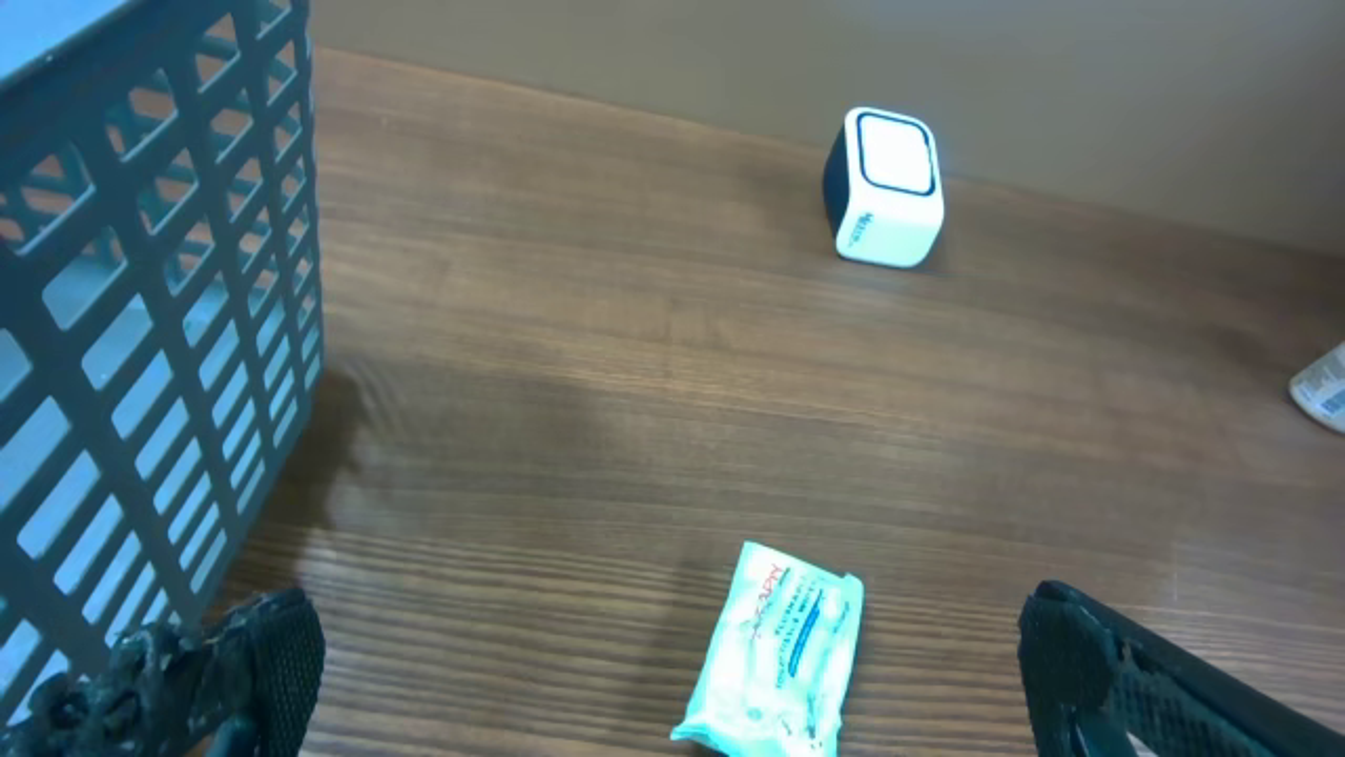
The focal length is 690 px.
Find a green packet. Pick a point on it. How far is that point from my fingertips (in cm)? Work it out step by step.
Where the fingertips would meet: at (669, 622), depth ≈ 9.5 cm
Green packet: at (763, 711), depth ≈ 30.7 cm
Forward = object depth − fingertip depth = 30.7 − 9.5 = 21.2 cm
Right of the fingertips ≈ 4.0 cm
Down from the fingertips ≈ 11.6 cm
Straight-line distance = √(forward² + right² + down²) = √(21.2² + 4.0² + 11.6²) = 24.5 cm
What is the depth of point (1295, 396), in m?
0.62
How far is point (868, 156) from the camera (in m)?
0.59
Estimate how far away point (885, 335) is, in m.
0.55
